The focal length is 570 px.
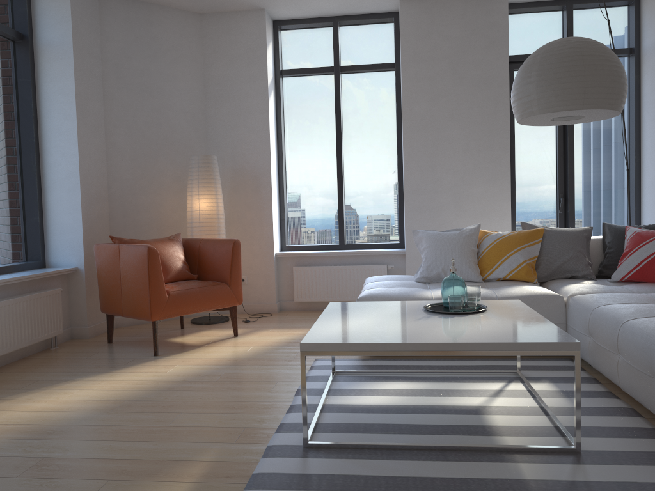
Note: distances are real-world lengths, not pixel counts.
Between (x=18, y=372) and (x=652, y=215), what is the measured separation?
5.42m

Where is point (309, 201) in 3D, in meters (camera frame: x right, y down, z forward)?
(-0.19, -0.48, 6.06)

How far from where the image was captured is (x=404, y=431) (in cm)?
246

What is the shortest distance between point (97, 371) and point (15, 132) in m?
2.21

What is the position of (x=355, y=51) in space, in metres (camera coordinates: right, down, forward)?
(0.30, -2.03, 5.92)

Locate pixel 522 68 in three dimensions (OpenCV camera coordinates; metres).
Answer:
(1.07, -0.97, 3.12)

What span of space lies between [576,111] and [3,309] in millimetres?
3719

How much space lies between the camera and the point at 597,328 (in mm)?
3040

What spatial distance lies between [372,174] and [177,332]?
2.56 m

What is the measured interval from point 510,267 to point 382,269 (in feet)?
5.38

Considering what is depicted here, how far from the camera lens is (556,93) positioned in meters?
2.93

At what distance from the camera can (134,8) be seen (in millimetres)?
5214

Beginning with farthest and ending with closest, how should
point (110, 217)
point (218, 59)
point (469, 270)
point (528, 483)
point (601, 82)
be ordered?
point (218, 59) → point (110, 217) → point (469, 270) → point (601, 82) → point (528, 483)

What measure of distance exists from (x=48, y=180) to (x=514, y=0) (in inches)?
181

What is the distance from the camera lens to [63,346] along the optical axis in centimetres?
444

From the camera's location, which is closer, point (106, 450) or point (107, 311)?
point (106, 450)

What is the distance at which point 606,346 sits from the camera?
9.51ft

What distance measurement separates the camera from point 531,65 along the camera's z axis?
10.0 feet

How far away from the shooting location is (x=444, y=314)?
9.32 feet

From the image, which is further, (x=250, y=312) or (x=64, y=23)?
(x=250, y=312)

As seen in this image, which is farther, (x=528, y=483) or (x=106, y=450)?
(x=106, y=450)

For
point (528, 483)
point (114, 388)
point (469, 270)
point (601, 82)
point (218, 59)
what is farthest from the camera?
point (218, 59)

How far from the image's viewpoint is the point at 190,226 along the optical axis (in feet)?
17.0
